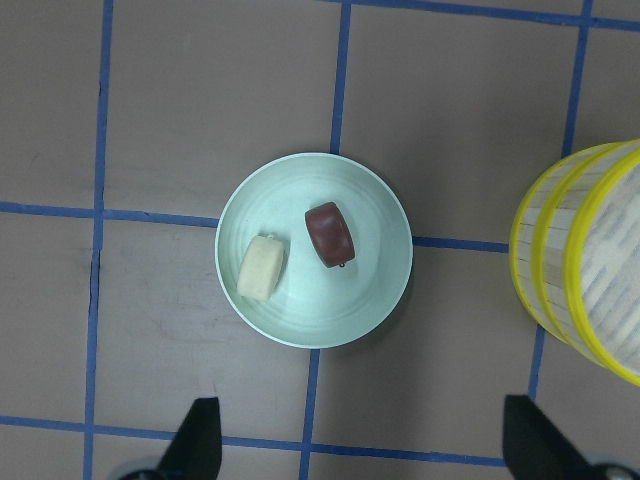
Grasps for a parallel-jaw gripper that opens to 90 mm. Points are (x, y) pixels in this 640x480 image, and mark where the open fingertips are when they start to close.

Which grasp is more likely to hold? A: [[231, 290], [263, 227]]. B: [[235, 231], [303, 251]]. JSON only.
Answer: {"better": "B", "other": "blocked"}

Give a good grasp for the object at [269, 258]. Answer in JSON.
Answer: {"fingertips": [[235, 256], [290, 275]]}

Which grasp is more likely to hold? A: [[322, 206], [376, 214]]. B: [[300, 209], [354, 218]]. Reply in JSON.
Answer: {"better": "B", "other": "finger_hits_object"}

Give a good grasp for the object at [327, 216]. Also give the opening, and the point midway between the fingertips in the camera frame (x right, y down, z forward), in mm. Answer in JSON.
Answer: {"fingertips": [[302, 244], [356, 223]], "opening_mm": 60, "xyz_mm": [6, -5, 478]}

